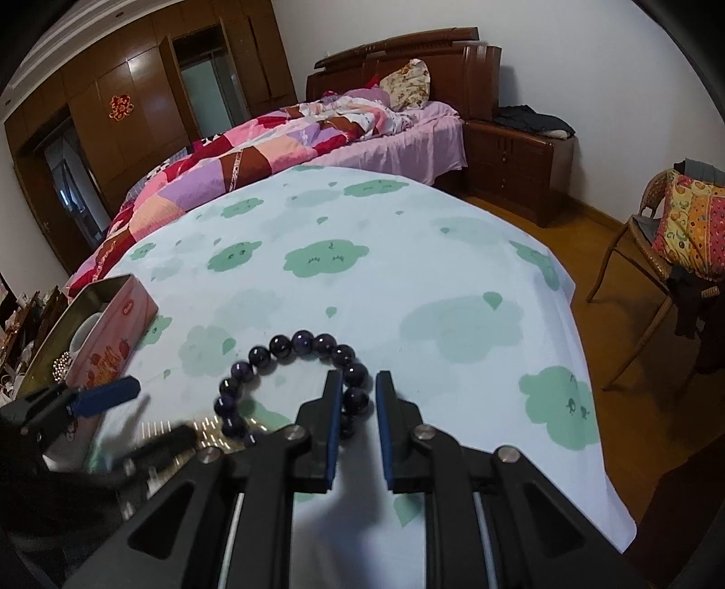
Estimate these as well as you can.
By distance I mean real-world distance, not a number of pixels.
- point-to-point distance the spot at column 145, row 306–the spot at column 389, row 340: 236 mm
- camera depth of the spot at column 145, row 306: 218 mm
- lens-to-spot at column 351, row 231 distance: 233 mm
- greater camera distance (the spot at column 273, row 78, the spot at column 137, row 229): the spot at column 273, row 78
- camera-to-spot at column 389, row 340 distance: 149 mm
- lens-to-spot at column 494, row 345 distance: 127 mm
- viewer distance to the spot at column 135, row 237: 705 mm
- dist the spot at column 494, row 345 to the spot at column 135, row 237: 1028 mm
